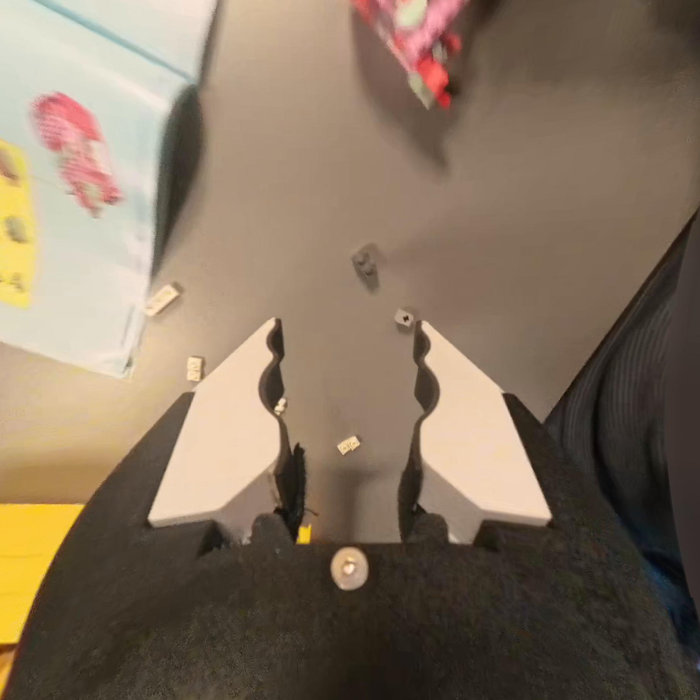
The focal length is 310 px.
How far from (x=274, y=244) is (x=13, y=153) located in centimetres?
13.6

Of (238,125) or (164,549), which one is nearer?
(164,549)

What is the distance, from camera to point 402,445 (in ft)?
0.832

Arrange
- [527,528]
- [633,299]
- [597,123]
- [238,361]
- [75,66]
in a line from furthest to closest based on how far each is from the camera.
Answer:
1. [633,299]
2. [597,123]
3. [75,66]
4. [238,361]
5. [527,528]

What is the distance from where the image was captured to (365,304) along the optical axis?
0.714 ft

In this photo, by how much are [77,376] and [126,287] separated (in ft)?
0.252

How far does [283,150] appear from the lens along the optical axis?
186mm

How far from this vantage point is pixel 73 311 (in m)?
0.206

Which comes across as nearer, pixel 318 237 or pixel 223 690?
pixel 223 690

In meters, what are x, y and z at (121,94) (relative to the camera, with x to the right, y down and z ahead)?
(-0.110, -0.124, 0.155)

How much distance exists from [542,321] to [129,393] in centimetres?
30.4

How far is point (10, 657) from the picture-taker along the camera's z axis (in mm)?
286

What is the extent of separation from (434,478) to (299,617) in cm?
3.7

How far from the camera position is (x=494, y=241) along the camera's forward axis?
0.687ft

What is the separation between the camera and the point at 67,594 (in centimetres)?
5.0

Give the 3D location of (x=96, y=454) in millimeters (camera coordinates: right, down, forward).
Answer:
(-193, 80, 239)

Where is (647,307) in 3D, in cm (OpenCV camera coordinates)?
(22.5, -3.2, 23.4)

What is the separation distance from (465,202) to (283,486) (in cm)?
20.1

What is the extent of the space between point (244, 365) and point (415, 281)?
0.481ft

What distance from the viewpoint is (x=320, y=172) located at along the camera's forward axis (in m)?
0.191

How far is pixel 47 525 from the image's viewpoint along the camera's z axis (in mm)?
224

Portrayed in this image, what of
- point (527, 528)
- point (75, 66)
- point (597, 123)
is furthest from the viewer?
point (597, 123)

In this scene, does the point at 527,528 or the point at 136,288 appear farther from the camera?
the point at 136,288
